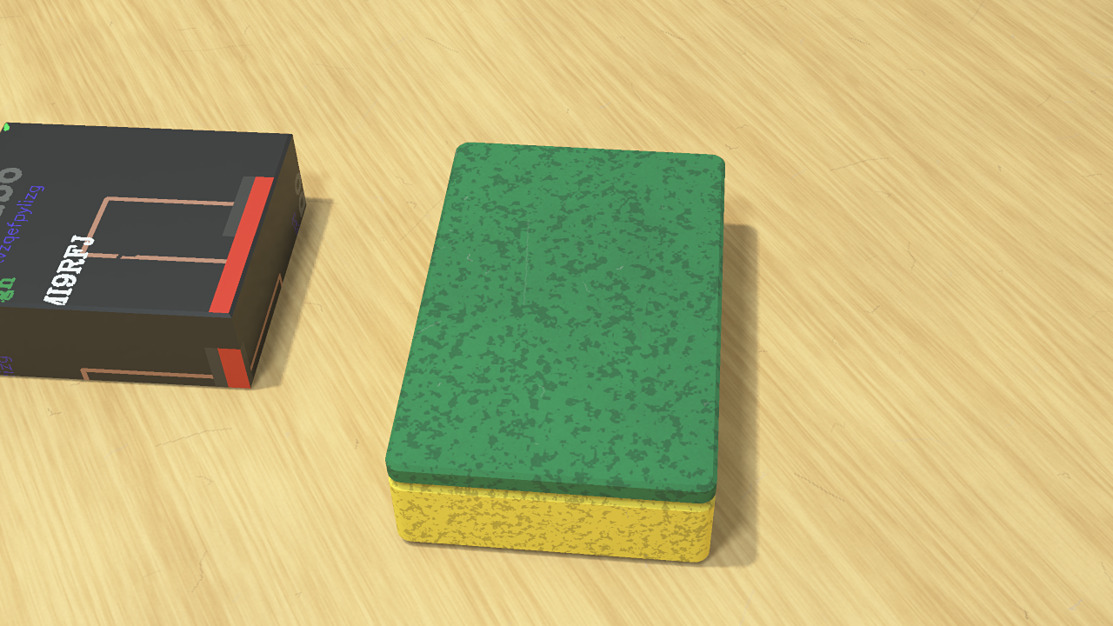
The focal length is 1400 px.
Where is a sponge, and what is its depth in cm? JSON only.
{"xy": [567, 356], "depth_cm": 31.6}
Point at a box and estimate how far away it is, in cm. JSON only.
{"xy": [143, 251], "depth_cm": 34.4}
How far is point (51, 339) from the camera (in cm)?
34.0
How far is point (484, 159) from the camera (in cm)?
36.3
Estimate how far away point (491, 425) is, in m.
0.302
